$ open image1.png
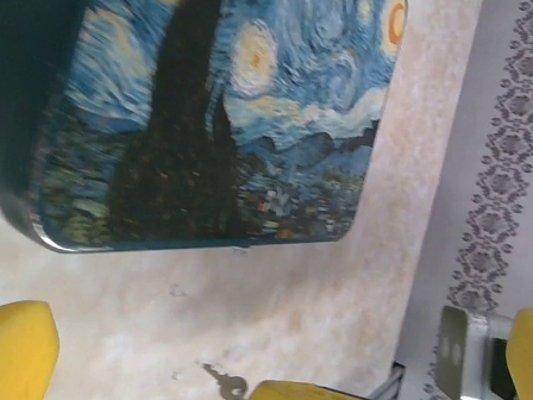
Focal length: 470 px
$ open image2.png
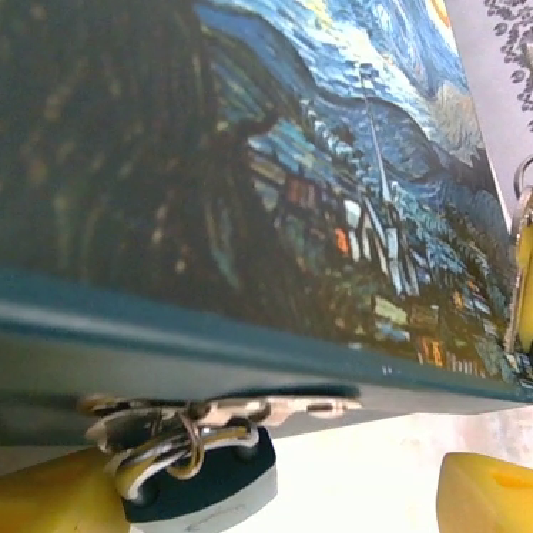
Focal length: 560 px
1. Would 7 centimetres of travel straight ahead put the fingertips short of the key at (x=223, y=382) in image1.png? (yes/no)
yes
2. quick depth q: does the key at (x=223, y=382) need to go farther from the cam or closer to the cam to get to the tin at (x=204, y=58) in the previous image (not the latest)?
closer
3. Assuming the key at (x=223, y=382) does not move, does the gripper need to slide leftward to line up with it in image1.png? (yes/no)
yes
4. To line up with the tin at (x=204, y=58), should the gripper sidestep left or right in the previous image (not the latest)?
left
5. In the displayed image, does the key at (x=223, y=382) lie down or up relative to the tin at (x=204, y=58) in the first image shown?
down
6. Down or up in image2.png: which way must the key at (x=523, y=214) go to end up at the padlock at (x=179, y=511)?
down
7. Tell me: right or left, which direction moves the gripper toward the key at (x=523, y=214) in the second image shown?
right
